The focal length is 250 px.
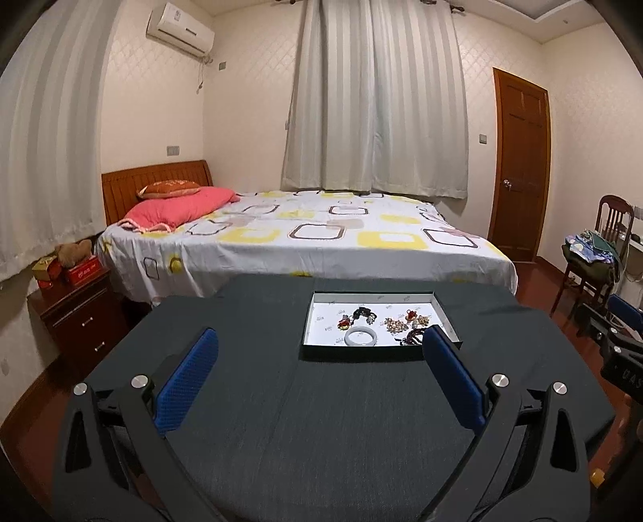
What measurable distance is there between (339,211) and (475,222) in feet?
5.169

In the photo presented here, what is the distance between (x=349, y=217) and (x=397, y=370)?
0.945 m

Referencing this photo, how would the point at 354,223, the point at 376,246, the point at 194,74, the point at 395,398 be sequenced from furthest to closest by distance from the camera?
the point at 194,74, the point at 354,223, the point at 376,246, the point at 395,398

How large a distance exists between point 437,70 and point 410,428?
248.6cm

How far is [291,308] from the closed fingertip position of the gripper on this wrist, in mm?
507

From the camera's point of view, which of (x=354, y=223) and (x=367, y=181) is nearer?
(x=354, y=223)

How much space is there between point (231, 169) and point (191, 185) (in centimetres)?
81.4

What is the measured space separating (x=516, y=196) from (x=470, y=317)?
2.248m

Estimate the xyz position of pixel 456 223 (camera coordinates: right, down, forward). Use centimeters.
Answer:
(130.0, -35.3, 212.2)

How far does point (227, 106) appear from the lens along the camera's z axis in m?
1.979

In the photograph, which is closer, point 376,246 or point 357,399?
point 357,399

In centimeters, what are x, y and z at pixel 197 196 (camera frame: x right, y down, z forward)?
(-83.9, -43.3, 149.2)

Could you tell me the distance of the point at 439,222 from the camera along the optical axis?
131.3 cm

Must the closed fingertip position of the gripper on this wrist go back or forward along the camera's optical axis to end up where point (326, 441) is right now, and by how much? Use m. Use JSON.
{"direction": "forward", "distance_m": 0.161}

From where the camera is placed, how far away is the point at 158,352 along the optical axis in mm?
435

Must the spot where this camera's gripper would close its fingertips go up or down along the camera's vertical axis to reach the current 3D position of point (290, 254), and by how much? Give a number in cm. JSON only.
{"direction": "up", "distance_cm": 5.5}

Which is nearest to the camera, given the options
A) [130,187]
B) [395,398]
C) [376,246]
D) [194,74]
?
[395,398]

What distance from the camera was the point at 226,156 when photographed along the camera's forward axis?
7.140 feet

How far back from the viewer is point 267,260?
87.9 centimetres

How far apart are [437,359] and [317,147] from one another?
2.175 meters

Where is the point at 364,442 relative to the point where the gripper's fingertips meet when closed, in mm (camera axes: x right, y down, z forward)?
(63, 232, 156)

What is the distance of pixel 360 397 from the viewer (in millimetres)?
369

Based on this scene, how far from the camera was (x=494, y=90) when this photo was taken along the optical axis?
5.064 ft

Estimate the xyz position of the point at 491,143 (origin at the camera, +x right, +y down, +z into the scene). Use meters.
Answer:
(1.633, -1.121, 1.773)

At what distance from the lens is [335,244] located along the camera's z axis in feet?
2.875

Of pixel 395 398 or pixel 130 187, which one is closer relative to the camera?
pixel 395 398

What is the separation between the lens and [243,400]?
1.172ft
